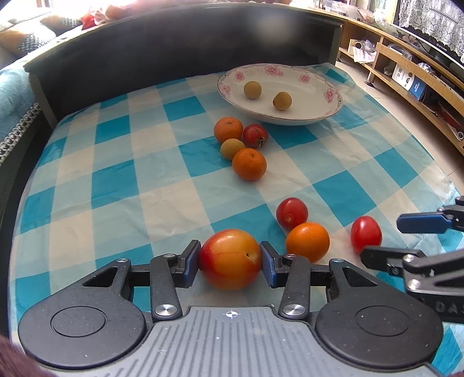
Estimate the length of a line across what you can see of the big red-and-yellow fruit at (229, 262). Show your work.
Real size ≈ 3.8 cm
Edge pixels: (227, 229), (232, 290)
Size in pixels = √((232 - 227)² + (290 - 229)²) = 61 px
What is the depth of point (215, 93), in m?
0.311
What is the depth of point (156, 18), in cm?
23.1
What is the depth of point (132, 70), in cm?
29.5
